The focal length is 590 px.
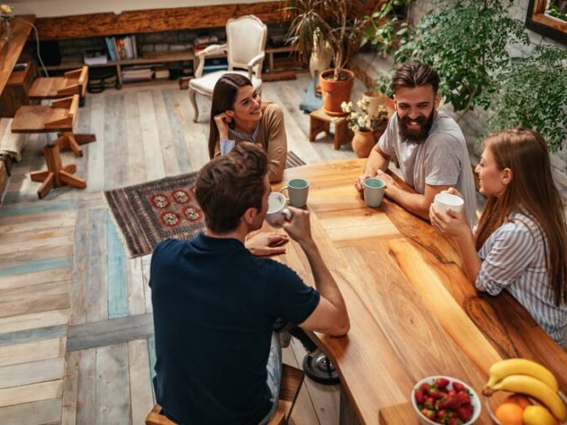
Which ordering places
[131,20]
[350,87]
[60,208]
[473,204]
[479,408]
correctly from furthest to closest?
[131,20] > [350,87] > [60,208] > [473,204] > [479,408]

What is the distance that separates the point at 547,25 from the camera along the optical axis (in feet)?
11.1

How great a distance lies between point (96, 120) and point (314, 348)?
4.00 metres

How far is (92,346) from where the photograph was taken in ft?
9.19

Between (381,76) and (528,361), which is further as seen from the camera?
(381,76)

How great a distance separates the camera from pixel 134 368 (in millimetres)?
2672

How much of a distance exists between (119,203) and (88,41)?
302 centimetres

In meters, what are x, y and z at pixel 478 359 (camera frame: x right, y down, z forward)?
(0.50, 0.38, 1.52)

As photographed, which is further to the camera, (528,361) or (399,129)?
(399,129)

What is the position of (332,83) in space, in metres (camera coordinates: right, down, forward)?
(0.39, -1.02, 4.65)

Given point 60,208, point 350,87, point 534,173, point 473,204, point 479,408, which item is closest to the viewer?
point 479,408

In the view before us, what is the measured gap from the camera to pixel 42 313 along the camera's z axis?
3.04 m

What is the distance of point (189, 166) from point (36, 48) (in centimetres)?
254

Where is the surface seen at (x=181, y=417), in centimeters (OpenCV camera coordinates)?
(-28, 55, 158)

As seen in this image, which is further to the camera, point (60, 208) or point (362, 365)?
point (60, 208)

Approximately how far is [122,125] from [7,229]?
181cm

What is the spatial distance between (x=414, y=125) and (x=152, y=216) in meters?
2.07

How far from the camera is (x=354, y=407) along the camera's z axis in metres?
1.42

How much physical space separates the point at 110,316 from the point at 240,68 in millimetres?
3149

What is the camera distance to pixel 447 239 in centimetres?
204

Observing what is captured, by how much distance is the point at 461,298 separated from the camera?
176 cm

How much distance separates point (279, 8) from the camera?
19.6 ft

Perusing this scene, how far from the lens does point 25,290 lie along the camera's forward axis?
3205mm
